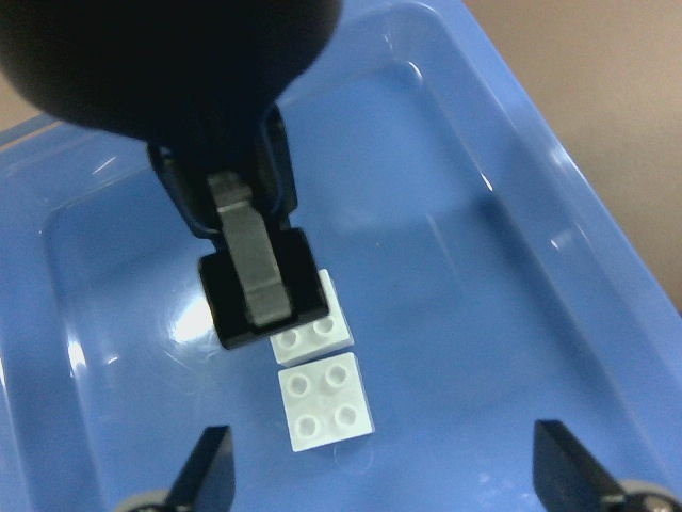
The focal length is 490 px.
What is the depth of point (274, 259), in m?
0.113
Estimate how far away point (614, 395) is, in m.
0.199
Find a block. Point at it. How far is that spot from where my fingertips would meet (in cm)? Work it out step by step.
Where the fingertips would meet: pixel (380, 438), depth ≈ 16.0 cm
Block: pixel (323, 392), depth ≈ 19.2 cm
Ahead = object depth − fingertip depth = 19.2 − 16.0 = 3.2 cm
Right of the fingertips ≈ -2.0 cm
Down from the fingertips ≈ -0.6 cm
Distance = √(ahead² + right² + down²) = √(3.2² + (-2.0)² + (-0.6)²) = 3.8 cm
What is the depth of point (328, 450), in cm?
20.6
